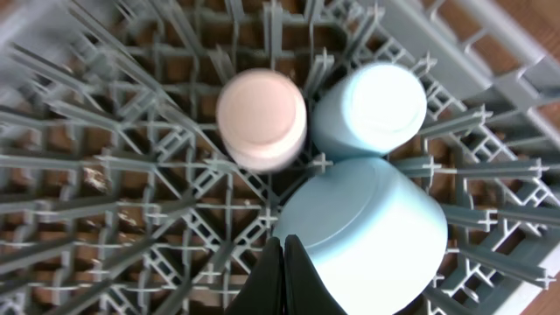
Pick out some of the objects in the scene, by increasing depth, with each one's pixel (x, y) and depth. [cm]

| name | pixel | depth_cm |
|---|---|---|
| light blue cup | [374, 238] | 14.9 |
| light blue cup | [378, 108] | 18.1 |
| white plastic cup | [261, 115] | 18.2 |
| gray dish rack | [121, 193] | 27.8 |

